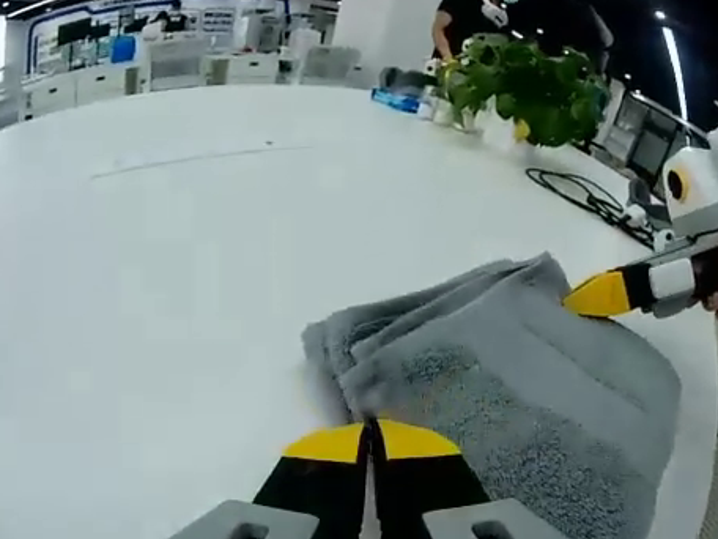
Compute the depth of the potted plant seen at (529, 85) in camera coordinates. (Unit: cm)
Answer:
About 52.5 centimeters.
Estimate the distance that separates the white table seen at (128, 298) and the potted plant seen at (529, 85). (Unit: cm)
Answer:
About 70.6 centimeters.
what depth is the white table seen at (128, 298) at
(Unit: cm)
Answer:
About 16.8 centimeters.
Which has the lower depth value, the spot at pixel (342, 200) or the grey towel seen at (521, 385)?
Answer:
The grey towel seen at (521, 385).
